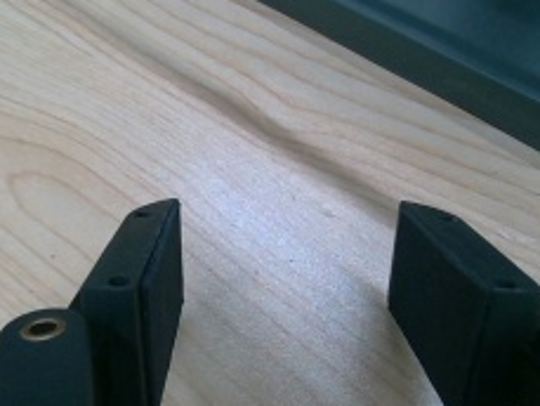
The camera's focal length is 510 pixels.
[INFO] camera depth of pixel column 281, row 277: 12cm.
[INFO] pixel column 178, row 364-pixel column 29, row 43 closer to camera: Pixel column 178, row 364.
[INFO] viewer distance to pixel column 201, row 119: 14cm.
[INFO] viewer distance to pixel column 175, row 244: 9cm.
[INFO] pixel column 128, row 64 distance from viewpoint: 15cm.
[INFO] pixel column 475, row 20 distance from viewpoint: 14cm.
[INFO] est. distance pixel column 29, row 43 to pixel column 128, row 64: 3cm.
